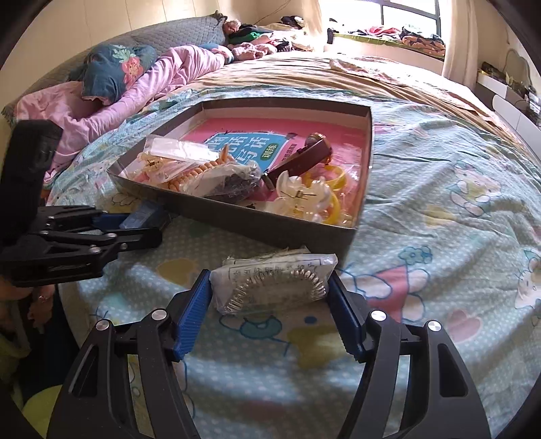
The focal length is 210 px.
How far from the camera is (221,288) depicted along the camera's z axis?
0.349ft

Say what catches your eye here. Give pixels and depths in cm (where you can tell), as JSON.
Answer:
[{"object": "silver spiral bracelet", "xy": [274, 287]}, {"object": "shallow grey box", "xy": [237, 226], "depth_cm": 15.2}, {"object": "small blue case", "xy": [144, 213], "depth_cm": 16.5}, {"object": "brown bangle", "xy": [301, 159]}]

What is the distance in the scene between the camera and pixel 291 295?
0.105 metres

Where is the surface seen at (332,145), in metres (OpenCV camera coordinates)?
(0.077, -0.093, 0.230)

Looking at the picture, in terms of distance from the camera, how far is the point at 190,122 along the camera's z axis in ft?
1.076

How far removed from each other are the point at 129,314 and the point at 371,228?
0.654 ft

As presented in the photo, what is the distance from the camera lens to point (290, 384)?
84 millimetres

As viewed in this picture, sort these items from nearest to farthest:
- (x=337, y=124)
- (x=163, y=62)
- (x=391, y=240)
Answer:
(x=391, y=240)
(x=337, y=124)
(x=163, y=62)

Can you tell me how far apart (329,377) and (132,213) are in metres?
0.204

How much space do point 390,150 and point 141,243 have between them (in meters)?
0.284

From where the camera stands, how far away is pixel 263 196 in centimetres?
18.6

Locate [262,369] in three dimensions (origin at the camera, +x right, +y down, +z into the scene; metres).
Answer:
(-0.004, 0.082, 0.094)

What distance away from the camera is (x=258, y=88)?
1.588ft

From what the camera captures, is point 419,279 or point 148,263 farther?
point 148,263

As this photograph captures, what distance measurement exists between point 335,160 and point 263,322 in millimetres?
176

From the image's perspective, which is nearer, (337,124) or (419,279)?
(419,279)

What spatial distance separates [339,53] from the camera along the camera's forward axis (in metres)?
1.695

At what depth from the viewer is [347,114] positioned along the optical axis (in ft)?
0.823
